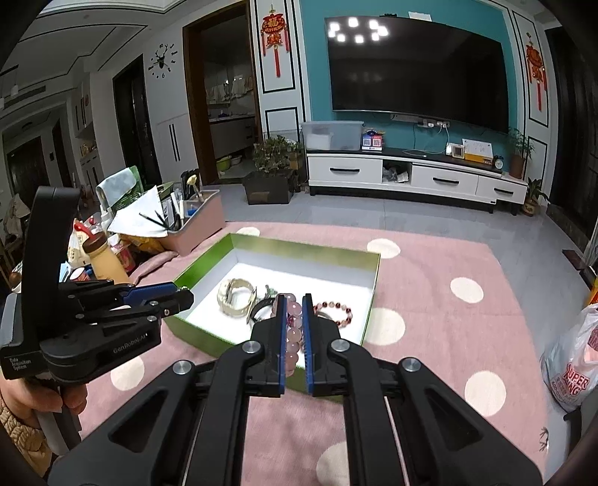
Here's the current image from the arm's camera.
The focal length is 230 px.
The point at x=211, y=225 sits 57 cm from the camera.
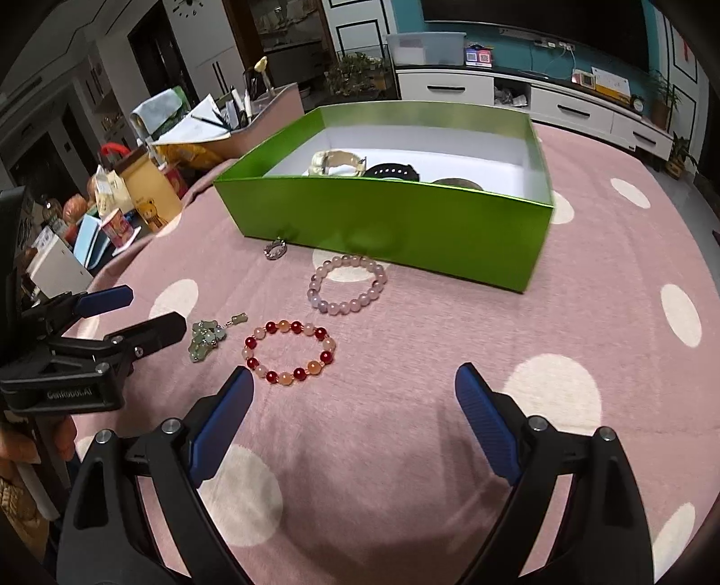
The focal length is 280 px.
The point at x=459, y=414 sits 13 cm from the camera.
